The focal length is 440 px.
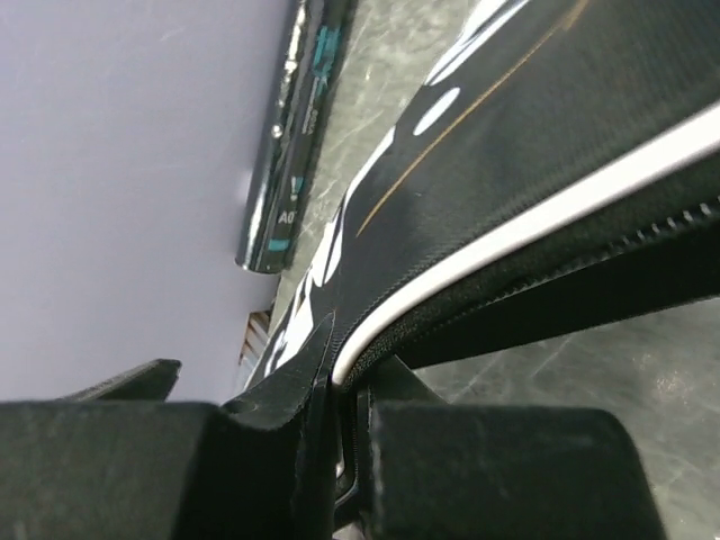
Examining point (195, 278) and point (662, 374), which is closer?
point (662, 374)

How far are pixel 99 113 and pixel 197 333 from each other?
316 mm

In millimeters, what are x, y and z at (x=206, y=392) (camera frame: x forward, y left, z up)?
(690, 255, -195)

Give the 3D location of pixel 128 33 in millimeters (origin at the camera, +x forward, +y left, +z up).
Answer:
(427, 235, 229)

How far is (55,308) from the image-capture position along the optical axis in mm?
496

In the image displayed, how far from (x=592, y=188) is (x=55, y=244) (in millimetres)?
548

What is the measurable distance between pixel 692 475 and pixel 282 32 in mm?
557

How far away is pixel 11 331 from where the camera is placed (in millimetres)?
478

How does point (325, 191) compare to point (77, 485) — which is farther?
point (325, 191)

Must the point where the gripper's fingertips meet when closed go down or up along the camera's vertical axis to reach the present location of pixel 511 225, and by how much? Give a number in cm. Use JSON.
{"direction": "up", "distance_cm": 2.5}

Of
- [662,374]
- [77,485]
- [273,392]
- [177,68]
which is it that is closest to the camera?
[77,485]

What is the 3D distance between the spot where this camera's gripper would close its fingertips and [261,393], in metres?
0.069

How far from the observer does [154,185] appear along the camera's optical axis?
504 mm

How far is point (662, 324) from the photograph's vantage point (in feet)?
0.926

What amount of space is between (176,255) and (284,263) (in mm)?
136

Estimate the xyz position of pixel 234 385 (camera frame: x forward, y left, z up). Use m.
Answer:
(0.720, 0.220, -0.193)

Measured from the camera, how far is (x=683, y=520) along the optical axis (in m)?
0.028

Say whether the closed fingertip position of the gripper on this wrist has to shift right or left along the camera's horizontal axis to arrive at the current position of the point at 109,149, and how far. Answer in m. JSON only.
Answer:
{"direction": "left", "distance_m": 0.267}

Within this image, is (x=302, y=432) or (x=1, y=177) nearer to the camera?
(x=302, y=432)

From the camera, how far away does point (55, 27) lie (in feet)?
1.287

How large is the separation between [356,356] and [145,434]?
62 mm

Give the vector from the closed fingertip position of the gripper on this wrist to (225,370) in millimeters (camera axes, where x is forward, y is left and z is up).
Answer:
(545, 221, -144)

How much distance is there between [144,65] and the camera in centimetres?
44.7

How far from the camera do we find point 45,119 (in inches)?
16.39

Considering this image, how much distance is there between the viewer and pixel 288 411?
0.071m

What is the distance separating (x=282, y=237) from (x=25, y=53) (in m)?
0.304

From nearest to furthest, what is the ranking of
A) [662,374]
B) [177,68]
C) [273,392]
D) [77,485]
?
[77,485]
[273,392]
[662,374]
[177,68]
